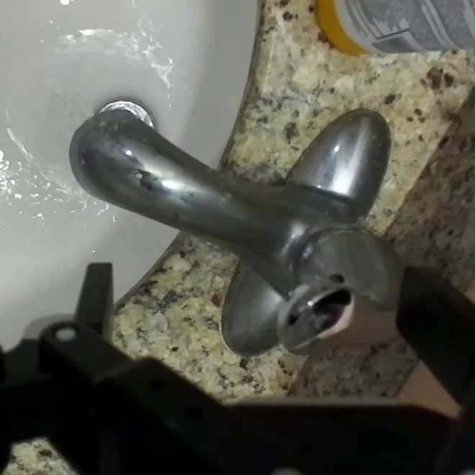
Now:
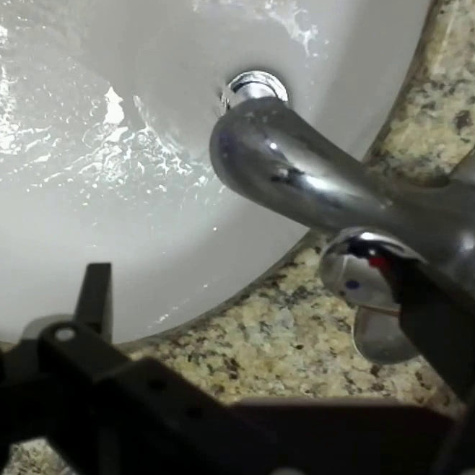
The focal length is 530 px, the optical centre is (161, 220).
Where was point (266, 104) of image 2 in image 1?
[116, 115]
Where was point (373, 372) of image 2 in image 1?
[242, 365]
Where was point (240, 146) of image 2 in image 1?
[96, 153]
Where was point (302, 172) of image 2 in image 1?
[155, 175]
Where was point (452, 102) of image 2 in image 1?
[281, 116]
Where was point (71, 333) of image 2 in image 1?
on the gripper
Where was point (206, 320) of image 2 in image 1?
hidden
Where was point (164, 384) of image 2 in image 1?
on the gripper
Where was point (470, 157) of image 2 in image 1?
[300, 162]
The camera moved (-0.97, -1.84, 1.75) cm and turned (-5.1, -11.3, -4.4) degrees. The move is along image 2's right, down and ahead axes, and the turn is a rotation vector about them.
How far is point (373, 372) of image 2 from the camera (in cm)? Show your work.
Same point in image 1: (242, 365)
Lens distortion: small
Without the rotation = (242, 365) rotated by (5.1, 11.3, 4.4) degrees = (341, 331)
Disparity in y = 331 - 372 = -41 px
Pixels from centre = 331 - 220 = 111 px
Depth = (focal length * move down - pixels from centre * move ahead) / disparity = (530 * (-1.84) - 111 * 1.75) / (-41) = (-975.2 - 194.25) / (-41) = -1169.45 / (-41) = 28.5 cm
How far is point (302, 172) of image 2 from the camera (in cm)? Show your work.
Same point in image 1: (155, 175)
Lens distortion: small
Without the rotation = (155, 175) rotated by (5.1, 11.3, 4.4) degrees = (267, 129)
Disparity in y = 129 - 172 = -43 px
Pixels from centre = 129 - 220 = -91 px
Depth = (focal length * move down - pixels from centre * move ahead) / disparity = (530 * (-1.84) - (-91) * 1.75) / (-43) = (-975.2 - (-159.25)) / (-43) = -815.95 / (-43) = 19.0 cm
